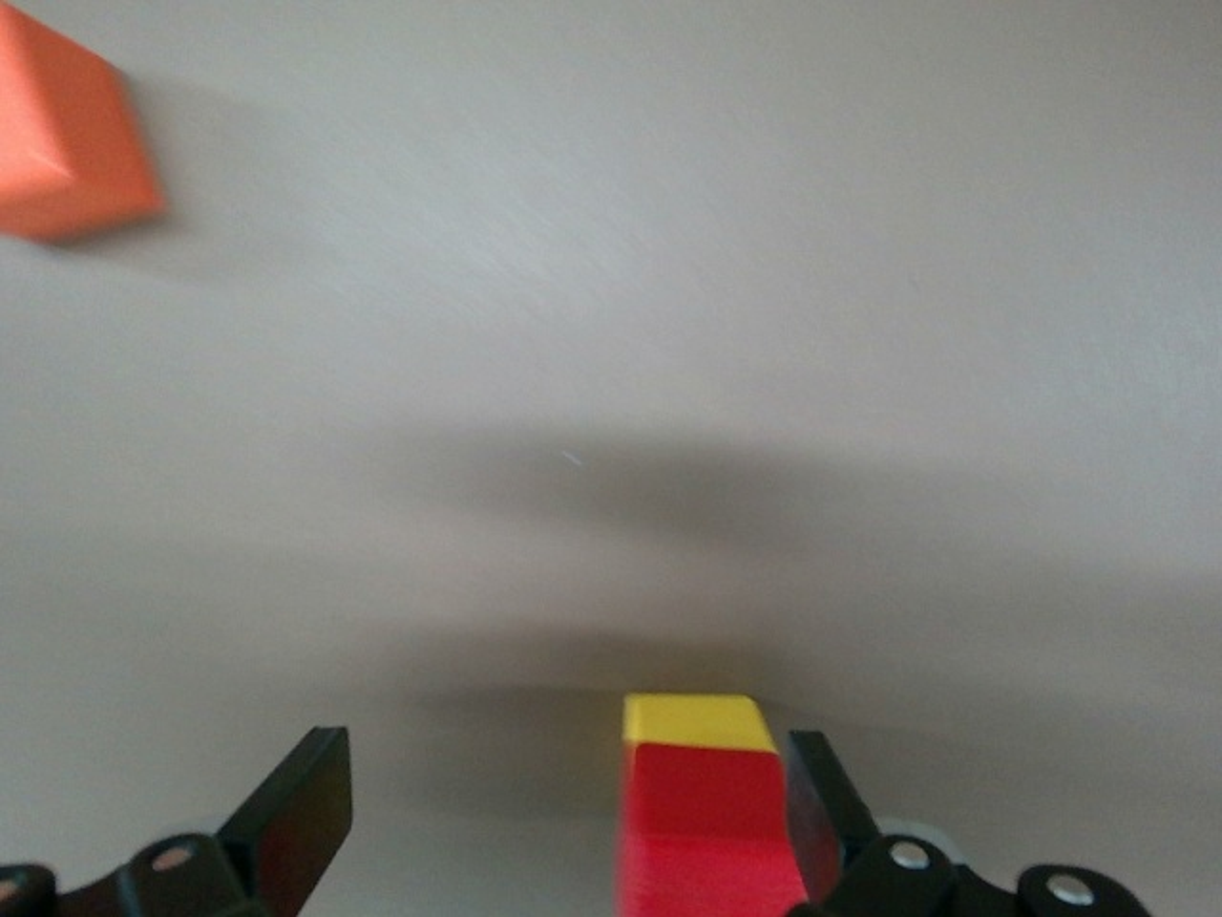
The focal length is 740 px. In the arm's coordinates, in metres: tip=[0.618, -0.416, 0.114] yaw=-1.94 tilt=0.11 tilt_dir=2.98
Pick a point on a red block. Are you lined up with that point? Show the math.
Red block: pixel (701, 841)
Going straight down, the gripper lands at: (582, 573)
Gap right in the image: about 0.034 m
Gap up in the image: about -0.053 m
Image right, in the arm's axes = (cos(yaw), sin(yaw)) = (cos(-1.94), sin(-1.94)) = (-0.361, -0.933)
Image up, in the arm's axes = (-sin(yaw), cos(yaw)) = (0.933, -0.361)
Move = gap right * image right + gap up * image up = 0.034 * (-0.361, -0.933) + (-0.053) * (0.933, -0.361) = (-0.062, -0.013) m
New position = tip + move = (0.618, -0.416) + (-0.062, -0.013) = (0.556, -0.429) m
Distance to move = sqrt((-0.062)^2 + (-0.013)^2) = 0.063 m
Lined up (within 0.02 m)? 0.063 >= 0.02, so no
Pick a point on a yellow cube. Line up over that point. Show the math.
Yellow cube: pixel (697, 719)
Going straight down, the gripper lands at: (582, 573)
Gap right in the image: about 0.041 m
Gap up in the image: about -0.051 m
Image right, in the arm's axes = (cos(yaw), sin(yaw)) = (cos(-1.94), sin(-1.94)) = (-0.361, -0.933)
Image up, in the arm's axes = (-sin(yaw), cos(yaw)) = (0.933, -0.361)
Move = gap right * image right + gap up * image up = 0.041 * (-0.361, -0.933) + (-0.051) * (0.933, -0.361) = (-0.062, -0.020) m
New position = tip + move = (0.618, -0.416) + (-0.062, -0.020) = (0.556, -0.436) m
Distance to move = sqrt((-0.062)^2 + (-0.020)^2) = 0.065 m
Lined up to begin with (within 0.02 m)? 0.065 >= 0.02, so no
